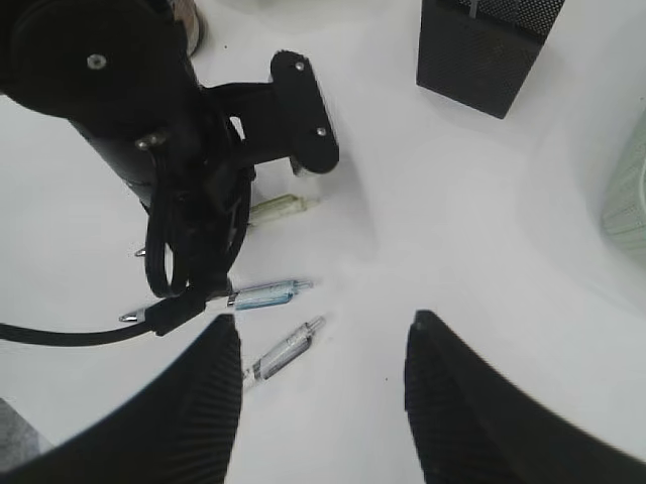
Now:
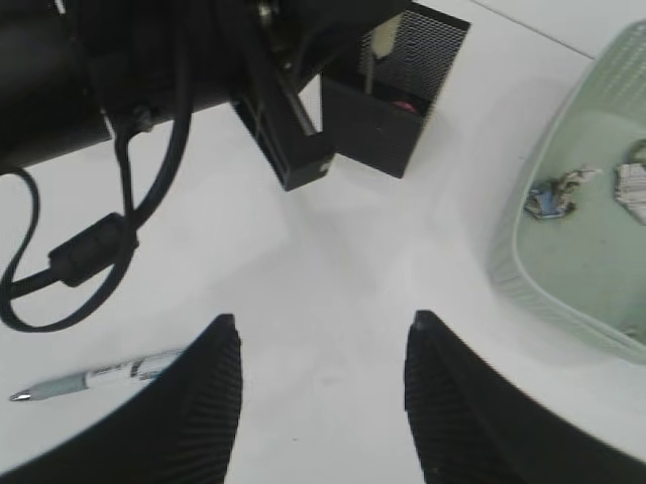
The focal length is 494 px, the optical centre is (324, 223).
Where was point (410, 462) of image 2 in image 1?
hidden
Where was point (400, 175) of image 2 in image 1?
[502, 116]
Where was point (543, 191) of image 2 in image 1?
out of view
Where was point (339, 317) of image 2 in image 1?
[429, 264]
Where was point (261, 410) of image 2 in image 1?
[347, 352]
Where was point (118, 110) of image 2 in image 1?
moved
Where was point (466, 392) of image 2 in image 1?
on the gripper
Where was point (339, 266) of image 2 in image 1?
[430, 212]
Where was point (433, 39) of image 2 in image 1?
out of view
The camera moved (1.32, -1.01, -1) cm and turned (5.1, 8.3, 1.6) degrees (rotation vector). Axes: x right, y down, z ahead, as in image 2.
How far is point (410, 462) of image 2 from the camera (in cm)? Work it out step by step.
In image 1: hidden, so can't triangulate
Depth by eye ~ 34.4 cm
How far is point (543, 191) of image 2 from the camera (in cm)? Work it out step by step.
In image 1: out of view, so can't triangulate
Depth by eye ~ 38.1 cm
